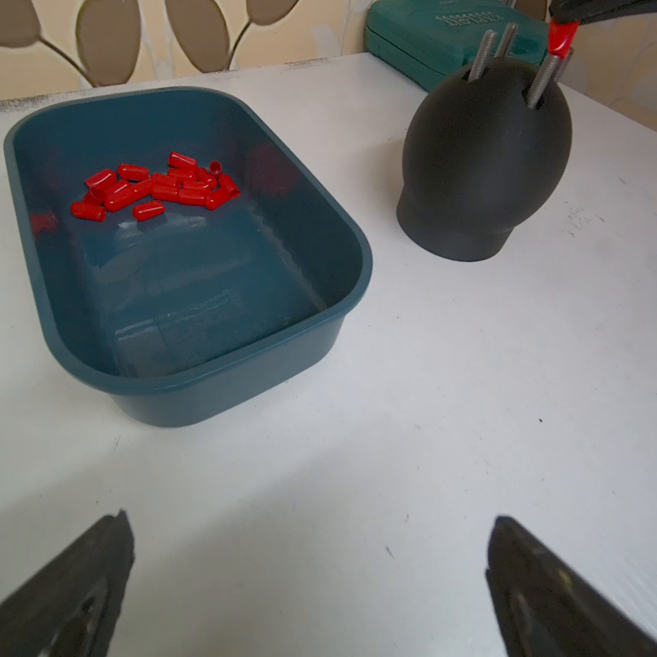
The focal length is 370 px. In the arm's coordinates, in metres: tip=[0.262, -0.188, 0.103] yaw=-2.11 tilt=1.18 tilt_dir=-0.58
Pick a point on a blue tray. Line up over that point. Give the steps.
Blue tray: at (191, 306)
Going straight down, the gripper lands at: (286, 588)
Error right in the image ≈ -0.072 m
Error up in the image ≈ 0.149 m
Image right, in the arm's axes = (cos(yaw), sin(yaw)) = (cos(-2.11), sin(-2.11)) = (-0.513, -0.858)
Image up, in the arm's axes = (-sin(yaw), cos(yaw)) = (0.858, -0.513)
Move = error right × image right + error up × image up = -0.072 × (-0.513, -0.858) + 0.149 × (0.858, -0.513) = (0.165, -0.015) m
New position = tip + move = (0.262, -0.188) + (0.165, -0.015) = (0.427, -0.203) m
Distance to move = √(0.165² + (-0.015)²) = 0.166 m
Lined up before the move (within 0.02 m)? 0.166 ≥ 0.02, so no
